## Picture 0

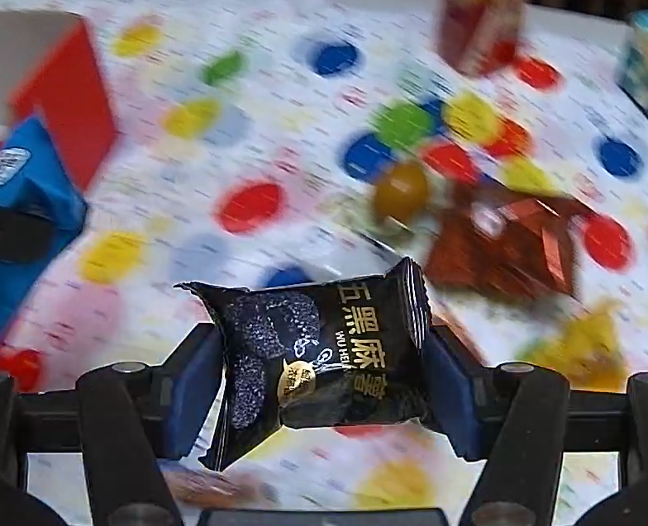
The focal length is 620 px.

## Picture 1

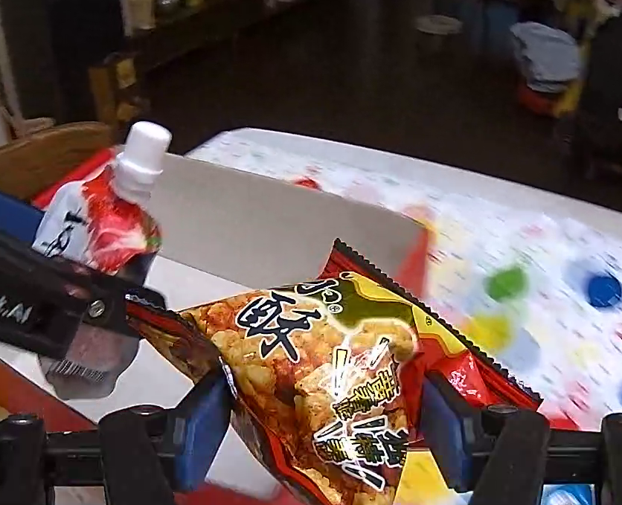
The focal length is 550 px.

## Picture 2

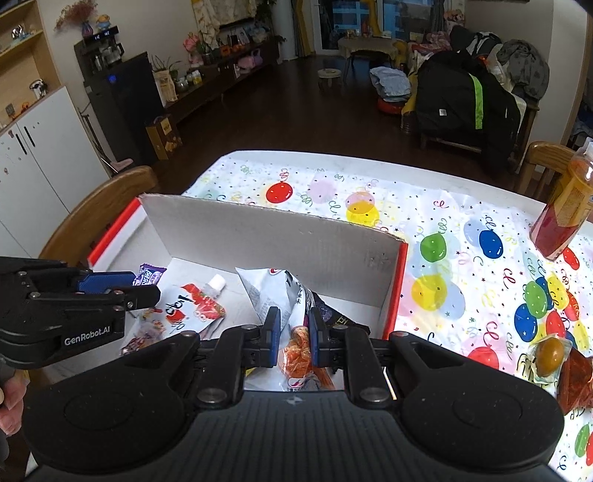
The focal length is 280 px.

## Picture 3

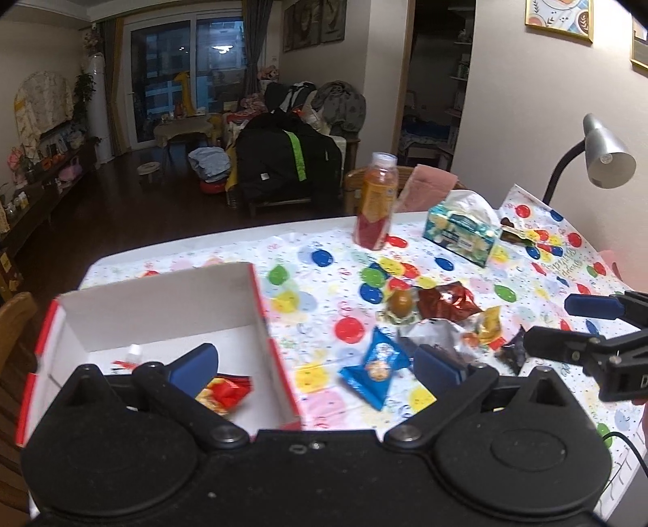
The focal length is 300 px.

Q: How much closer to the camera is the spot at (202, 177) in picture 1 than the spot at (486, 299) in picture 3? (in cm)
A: 6.6 cm
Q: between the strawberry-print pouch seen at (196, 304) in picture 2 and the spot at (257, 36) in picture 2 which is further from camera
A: the spot at (257, 36) in picture 2
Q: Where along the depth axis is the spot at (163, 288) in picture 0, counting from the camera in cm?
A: 36.4 cm
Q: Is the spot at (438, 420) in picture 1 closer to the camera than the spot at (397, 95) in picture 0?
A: yes
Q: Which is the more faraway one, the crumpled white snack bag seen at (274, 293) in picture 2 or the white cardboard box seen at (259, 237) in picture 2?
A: the white cardboard box
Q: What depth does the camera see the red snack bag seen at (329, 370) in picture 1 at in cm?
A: 12.9 cm
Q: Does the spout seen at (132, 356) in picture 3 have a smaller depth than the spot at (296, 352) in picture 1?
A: no
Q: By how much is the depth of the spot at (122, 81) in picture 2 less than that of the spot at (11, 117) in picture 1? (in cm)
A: 65.4 cm
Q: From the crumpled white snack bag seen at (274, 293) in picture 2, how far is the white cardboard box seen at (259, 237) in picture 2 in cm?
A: 10.7 cm
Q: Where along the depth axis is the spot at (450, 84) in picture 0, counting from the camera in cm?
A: 47.9 cm
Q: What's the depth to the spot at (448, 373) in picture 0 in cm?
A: 11.4 cm
